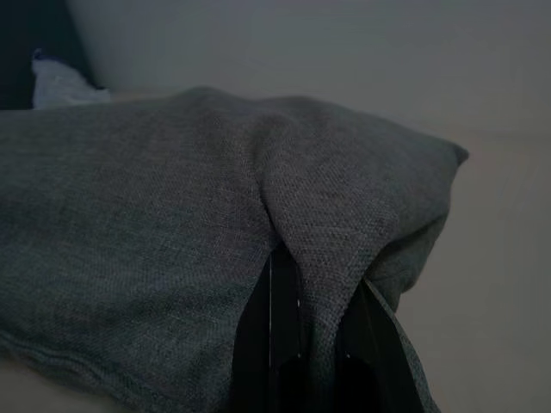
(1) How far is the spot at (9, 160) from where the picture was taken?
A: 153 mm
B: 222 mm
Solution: A
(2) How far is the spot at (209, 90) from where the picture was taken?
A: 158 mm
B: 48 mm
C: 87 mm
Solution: A
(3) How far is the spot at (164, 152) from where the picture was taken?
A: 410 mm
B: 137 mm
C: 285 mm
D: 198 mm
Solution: B
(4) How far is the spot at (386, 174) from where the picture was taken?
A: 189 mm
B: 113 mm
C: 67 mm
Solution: B
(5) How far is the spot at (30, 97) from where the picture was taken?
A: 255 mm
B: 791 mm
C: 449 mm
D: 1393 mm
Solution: B
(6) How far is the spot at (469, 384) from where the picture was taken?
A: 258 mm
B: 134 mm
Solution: A
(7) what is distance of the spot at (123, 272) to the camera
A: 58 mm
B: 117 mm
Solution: B
